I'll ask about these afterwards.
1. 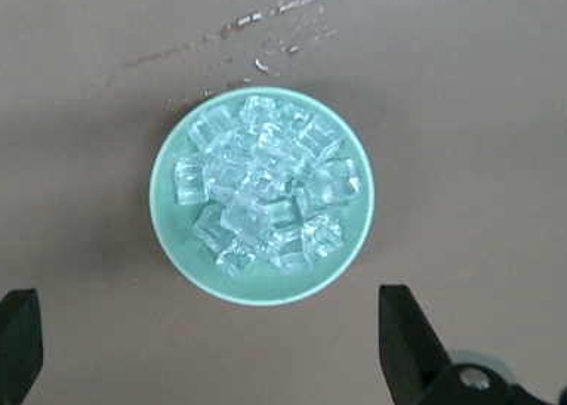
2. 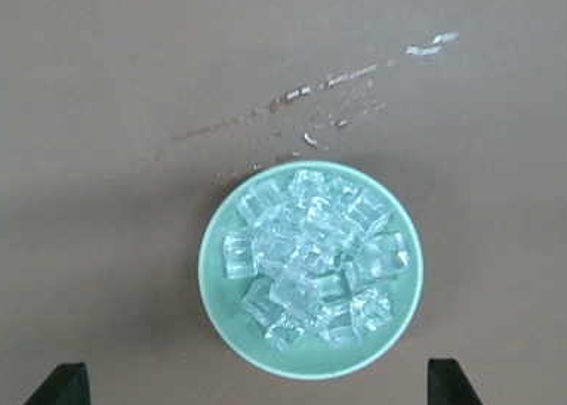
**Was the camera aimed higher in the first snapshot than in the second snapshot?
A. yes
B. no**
B

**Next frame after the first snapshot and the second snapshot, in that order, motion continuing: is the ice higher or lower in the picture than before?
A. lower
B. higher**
A

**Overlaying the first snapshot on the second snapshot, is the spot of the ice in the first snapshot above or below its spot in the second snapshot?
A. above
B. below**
A

